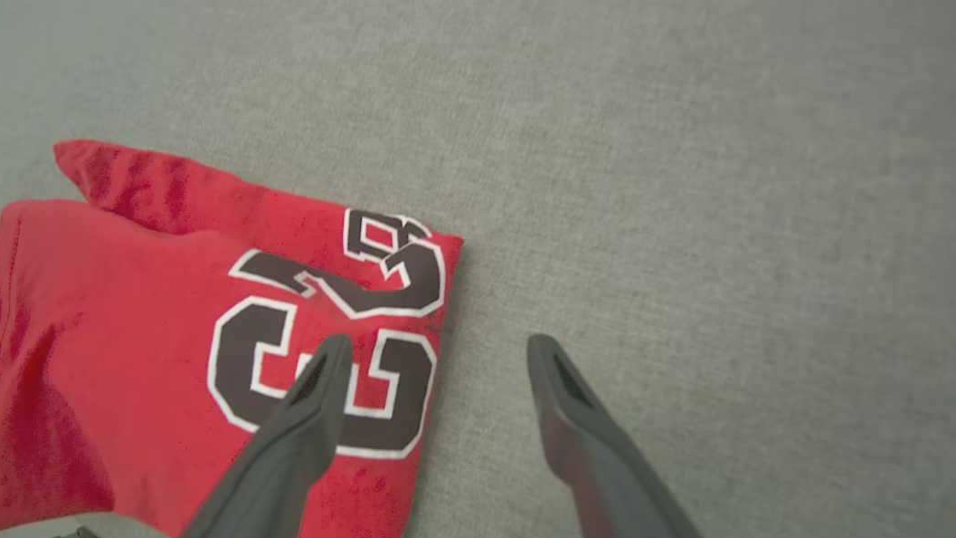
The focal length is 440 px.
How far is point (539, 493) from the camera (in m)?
0.156
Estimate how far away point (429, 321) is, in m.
0.155
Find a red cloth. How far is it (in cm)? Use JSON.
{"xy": [141, 293], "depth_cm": 16.9}
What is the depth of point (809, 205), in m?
0.158
